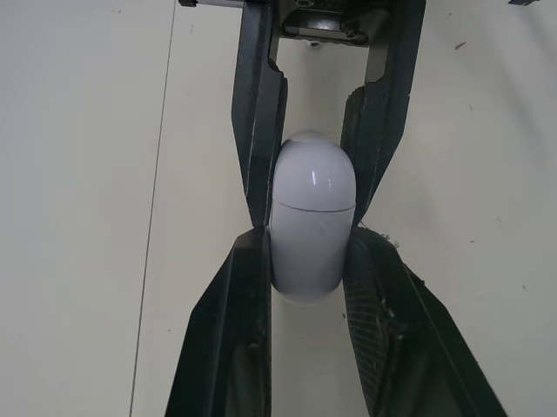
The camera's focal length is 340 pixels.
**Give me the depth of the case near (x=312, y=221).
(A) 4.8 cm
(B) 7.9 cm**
B

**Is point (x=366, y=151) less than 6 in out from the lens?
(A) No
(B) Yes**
B

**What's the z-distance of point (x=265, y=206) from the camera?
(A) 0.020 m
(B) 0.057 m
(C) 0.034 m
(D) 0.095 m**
D

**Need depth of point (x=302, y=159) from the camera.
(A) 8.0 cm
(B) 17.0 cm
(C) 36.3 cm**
A

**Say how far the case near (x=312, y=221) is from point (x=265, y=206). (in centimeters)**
2.0 cm.

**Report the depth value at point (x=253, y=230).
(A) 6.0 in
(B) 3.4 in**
B

